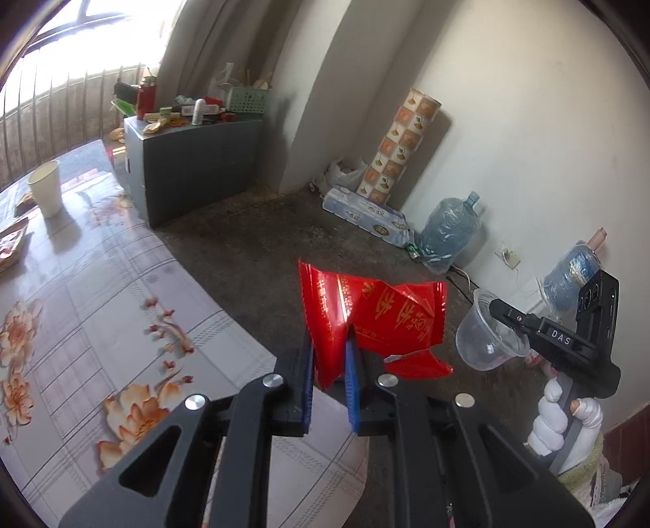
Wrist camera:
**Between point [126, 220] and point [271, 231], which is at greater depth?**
Point [271, 231]

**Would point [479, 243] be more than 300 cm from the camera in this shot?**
No

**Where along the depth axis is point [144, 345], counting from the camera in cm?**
About 20.0 cm

